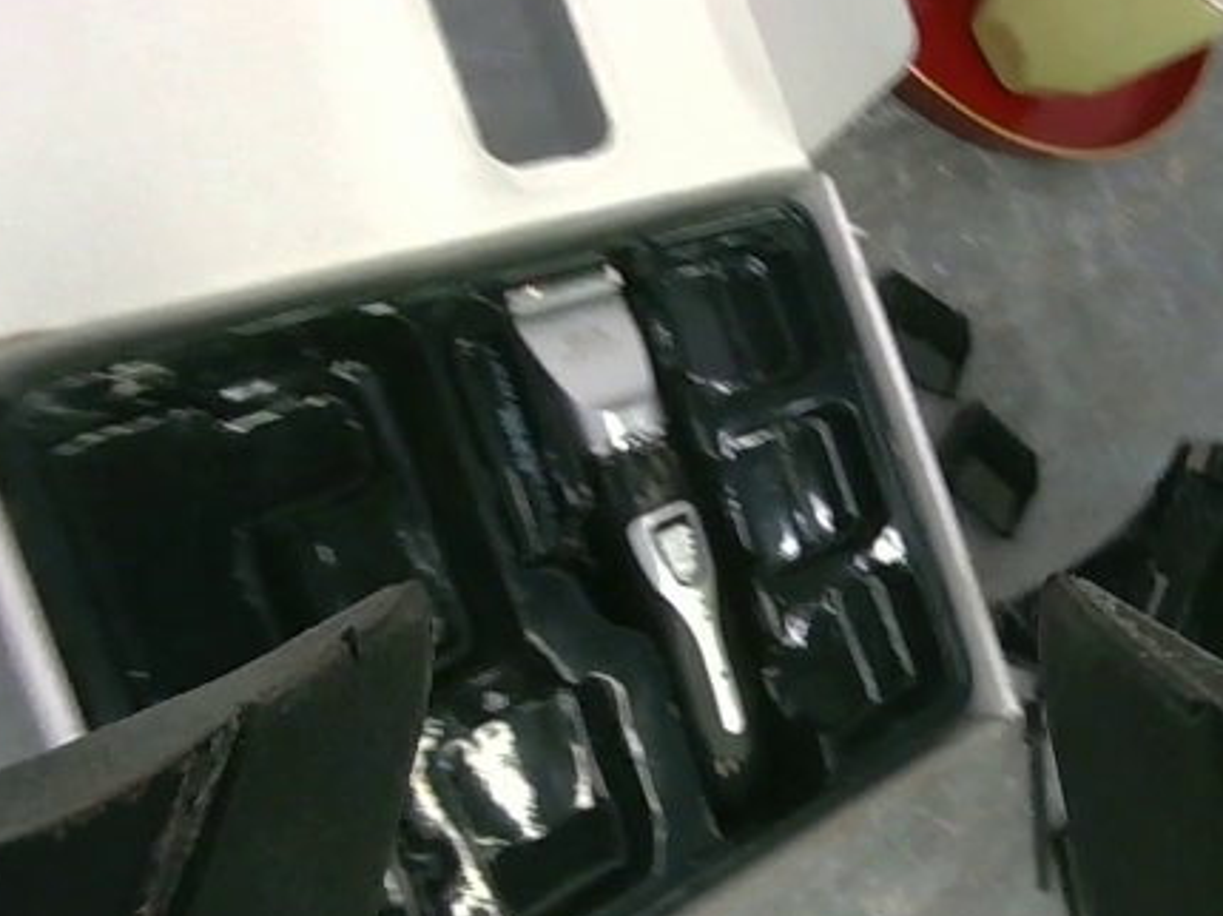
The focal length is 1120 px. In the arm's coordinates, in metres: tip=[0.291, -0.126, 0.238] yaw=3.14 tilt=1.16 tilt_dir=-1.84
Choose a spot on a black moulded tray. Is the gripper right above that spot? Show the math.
Black moulded tray: pixel (226, 482)
Spot straight below the gripper: (406, 647)
Error right in the picture ≈ -0.047 m
Error up in the picture ≈ 0.044 m
Picture right, in the arm's axes = (cos(yaw), sin(yaw)) = (cos(3.14), sin(3.14)) = (-1.000, 0.002)
Picture up, in the arm's axes = (-sin(yaw), cos(yaw)) = (-0.002, -1.000)
Move = error right × picture right + error up × picture up = -0.047 × (-1.000, 0.002) + 0.044 × (-0.002, -1.000) = (0.047, -0.044) m
Goal = tip + move = (0.291, -0.126) + (0.047, -0.044) = (0.338, -0.170) m
Length of the move = √(0.047² + (-0.044)²) = 0.064 m
Lined up (within 0.02 m)? 0.064 ≥ 0.02, so no
